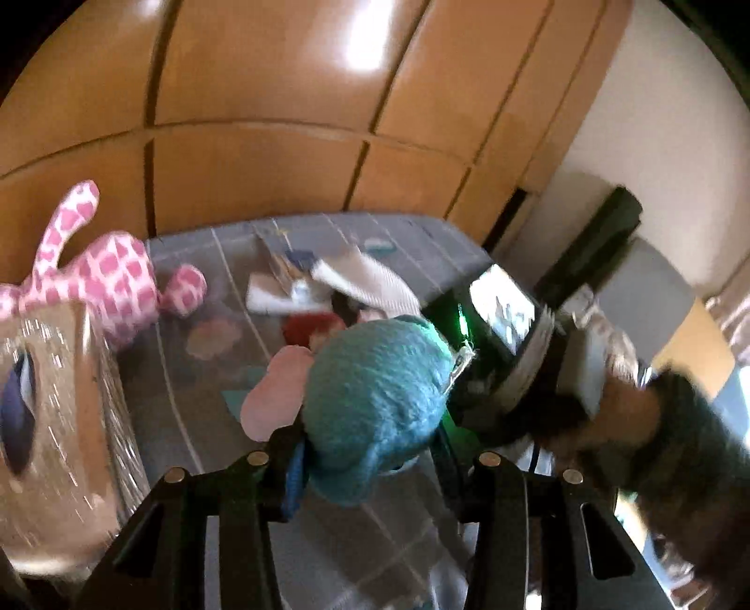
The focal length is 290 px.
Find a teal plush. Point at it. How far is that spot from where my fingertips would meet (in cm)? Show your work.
Where the fingertips would meet: at (371, 401), depth: about 13.1 cm
Teal plush: at (375, 399), depth: about 8.7 cm
Forward = object depth - fingertip depth = 8.7 - 13.1 = -4.4 cm
Right of the fingertips: about 0.1 cm
Down from the fingertips: about -1.2 cm
Total distance = sqrt(forward^2 + right^2 + down^2) = sqrt((-4.4)^2 + 0.1^2 + (-1.2)^2) = 4.6 cm
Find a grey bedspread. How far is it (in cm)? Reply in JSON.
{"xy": [197, 376], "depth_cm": 22.5}
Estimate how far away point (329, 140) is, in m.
0.418
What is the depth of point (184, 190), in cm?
32.3
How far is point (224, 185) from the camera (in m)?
0.363
